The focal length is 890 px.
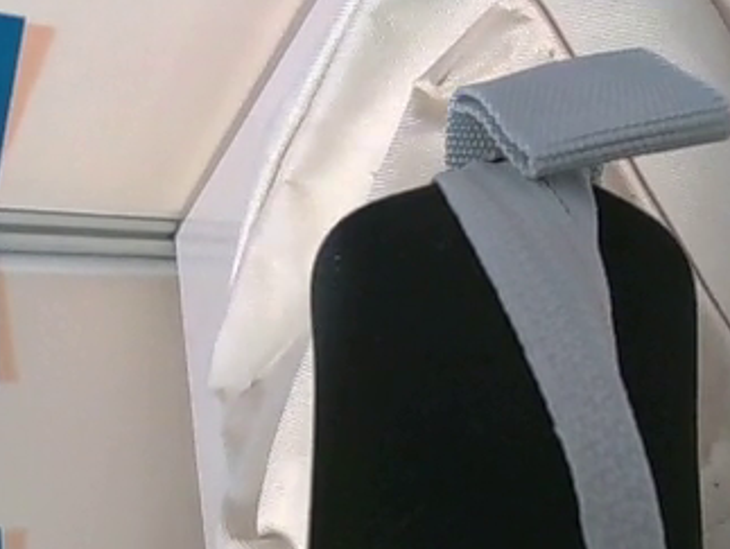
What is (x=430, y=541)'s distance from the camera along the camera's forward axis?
0.06 metres

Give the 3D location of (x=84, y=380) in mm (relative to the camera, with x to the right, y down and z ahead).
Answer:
(-223, 87, 753)

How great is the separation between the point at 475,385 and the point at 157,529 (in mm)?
717

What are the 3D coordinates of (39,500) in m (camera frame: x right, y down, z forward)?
(-0.246, 0.174, 0.709)

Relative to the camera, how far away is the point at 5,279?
29.96 inches

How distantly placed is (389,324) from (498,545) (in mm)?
18

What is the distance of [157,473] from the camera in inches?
29.35

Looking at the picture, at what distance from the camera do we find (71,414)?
740 millimetres

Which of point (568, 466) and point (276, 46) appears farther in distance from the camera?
point (276, 46)

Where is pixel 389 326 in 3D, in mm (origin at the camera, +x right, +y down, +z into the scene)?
(2, 4, 67)

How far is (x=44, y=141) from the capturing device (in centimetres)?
65.1

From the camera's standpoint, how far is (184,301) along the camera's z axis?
2.417 feet

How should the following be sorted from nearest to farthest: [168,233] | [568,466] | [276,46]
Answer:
[568,466], [276,46], [168,233]

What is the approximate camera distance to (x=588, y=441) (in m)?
0.06

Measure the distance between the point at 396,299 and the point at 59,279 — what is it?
0.75 meters

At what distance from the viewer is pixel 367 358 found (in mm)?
67

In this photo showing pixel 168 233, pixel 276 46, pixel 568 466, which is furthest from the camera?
pixel 168 233

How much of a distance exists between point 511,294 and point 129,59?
0.55 m

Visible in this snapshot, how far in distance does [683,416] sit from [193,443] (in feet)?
2.40

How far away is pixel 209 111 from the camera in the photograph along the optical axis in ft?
2.08

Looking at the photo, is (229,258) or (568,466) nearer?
(568,466)

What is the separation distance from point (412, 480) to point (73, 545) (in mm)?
707
